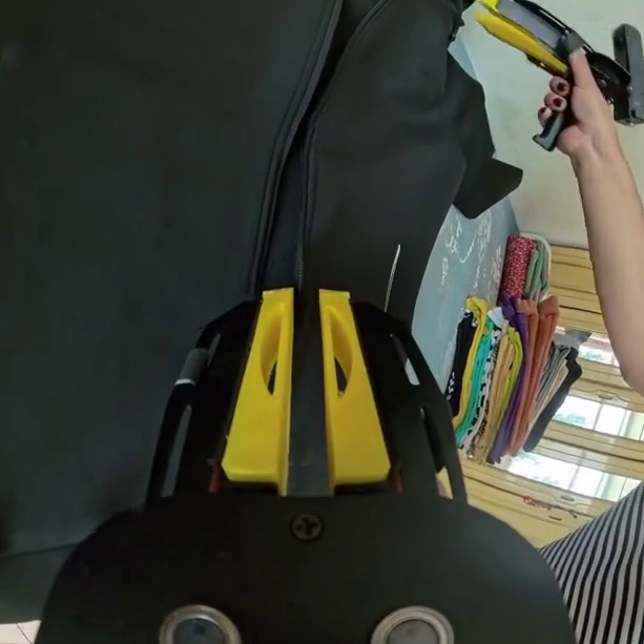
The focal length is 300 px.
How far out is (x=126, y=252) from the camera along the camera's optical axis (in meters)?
0.117

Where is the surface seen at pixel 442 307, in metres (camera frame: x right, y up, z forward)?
(0.220, 0.025, 0.518)

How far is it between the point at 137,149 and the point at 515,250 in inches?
50.60

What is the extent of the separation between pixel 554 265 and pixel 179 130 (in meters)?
1.716

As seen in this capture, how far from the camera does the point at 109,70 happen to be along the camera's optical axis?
82 mm

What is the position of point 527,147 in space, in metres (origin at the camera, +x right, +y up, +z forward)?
(0.651, 0.526, 0.698)

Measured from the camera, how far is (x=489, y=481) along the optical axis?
137.2 cm

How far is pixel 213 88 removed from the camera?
4.91 inches

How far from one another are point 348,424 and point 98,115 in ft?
0.521

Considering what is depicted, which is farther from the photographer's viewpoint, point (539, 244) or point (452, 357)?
point (539, 244)

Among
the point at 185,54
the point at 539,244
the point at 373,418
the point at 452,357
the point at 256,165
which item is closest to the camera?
the point at 373,418

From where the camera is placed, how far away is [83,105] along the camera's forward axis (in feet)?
0.265

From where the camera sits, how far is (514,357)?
0.568 meters

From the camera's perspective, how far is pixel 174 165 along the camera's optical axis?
0.408ft

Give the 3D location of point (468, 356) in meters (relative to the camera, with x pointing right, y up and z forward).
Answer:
(0.330, -0.080, 0.629)

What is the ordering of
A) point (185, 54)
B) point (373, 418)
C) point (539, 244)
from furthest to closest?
point (539, 244) > point (185, 54) > point (373, 418)

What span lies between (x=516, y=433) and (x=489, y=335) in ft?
0.766

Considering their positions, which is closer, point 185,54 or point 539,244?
point 185,54

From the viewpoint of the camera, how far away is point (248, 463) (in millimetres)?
64

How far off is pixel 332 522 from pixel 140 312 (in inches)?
4.96

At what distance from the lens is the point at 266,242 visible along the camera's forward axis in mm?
176

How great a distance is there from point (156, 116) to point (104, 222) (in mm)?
58

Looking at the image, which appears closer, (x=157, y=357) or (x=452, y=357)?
(x=157, y=357)
